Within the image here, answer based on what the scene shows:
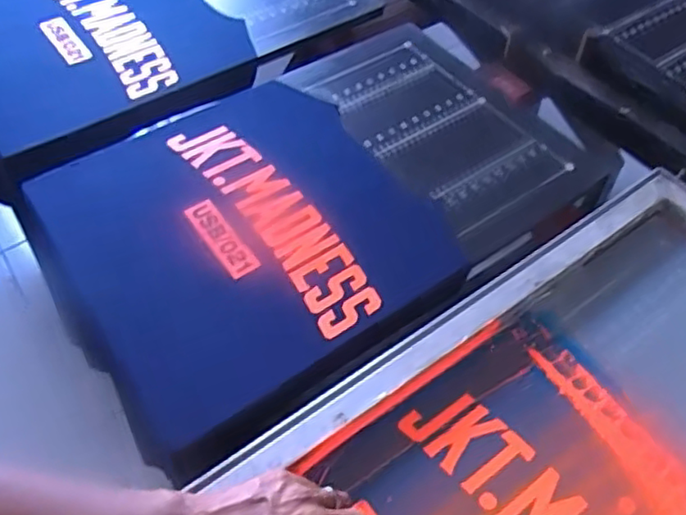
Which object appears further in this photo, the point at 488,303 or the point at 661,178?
the point at 661,178

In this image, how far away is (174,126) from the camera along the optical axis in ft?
2.707

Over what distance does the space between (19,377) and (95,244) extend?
3.602ft

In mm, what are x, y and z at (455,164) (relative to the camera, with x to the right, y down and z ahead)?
(142, -117, 804)

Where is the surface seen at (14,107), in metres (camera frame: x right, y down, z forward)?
(-0.420, -0.192, 0.839)

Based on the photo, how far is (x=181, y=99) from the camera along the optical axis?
875mm

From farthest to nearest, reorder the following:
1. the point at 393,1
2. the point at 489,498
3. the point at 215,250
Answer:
the point at 393,1 → the point at 215,250 → the point at 489,498

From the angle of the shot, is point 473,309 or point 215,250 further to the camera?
point 215,250

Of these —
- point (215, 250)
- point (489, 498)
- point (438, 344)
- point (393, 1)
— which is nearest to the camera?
point (489, 498)

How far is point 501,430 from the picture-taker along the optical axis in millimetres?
595

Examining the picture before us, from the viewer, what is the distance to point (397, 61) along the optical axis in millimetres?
912

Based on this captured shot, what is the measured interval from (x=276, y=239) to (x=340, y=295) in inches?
4.05

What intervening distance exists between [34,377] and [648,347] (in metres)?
1.512

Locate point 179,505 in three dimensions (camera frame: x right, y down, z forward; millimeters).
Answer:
(-103, 156, 420)

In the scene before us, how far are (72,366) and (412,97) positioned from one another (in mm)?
1248

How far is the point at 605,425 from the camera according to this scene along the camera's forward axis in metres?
0.597

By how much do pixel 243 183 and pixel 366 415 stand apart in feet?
1.086

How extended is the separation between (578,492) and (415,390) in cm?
16.4

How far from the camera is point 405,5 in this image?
3.863 ft

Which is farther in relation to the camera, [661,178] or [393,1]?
[393,1]

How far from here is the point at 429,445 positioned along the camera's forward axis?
0.585m

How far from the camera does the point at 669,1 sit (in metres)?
1.005

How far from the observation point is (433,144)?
82.9 centimetres
